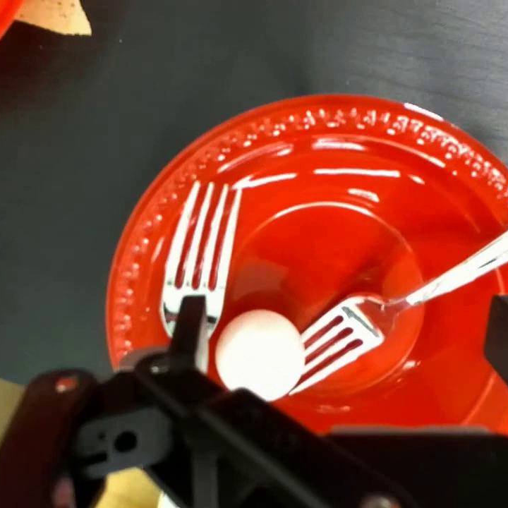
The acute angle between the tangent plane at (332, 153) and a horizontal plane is 57°.
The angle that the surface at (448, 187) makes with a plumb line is 34°.
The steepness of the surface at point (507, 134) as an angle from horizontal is 0°.
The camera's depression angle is 79°.
